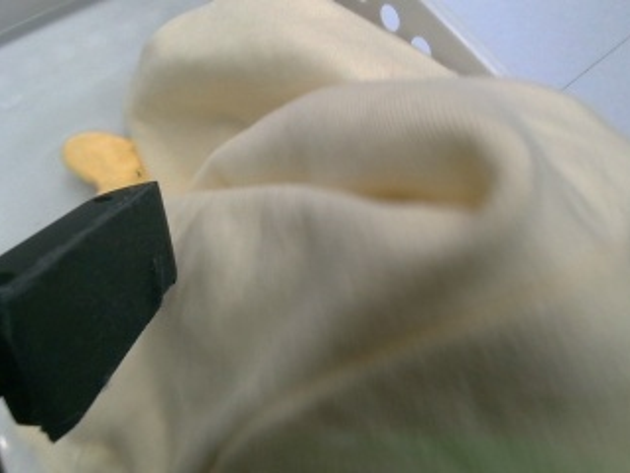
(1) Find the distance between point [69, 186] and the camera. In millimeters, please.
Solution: 187 mm.
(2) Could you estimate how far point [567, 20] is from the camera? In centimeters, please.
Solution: Close to 22.8 cm.
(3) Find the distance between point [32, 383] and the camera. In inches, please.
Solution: It's 2.3 in away.
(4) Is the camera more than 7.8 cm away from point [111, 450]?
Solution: yes
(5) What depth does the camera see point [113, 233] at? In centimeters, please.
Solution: I'd say 7.1 cm.
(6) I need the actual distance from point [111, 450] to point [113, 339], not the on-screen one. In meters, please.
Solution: Roughly 0.096 m.
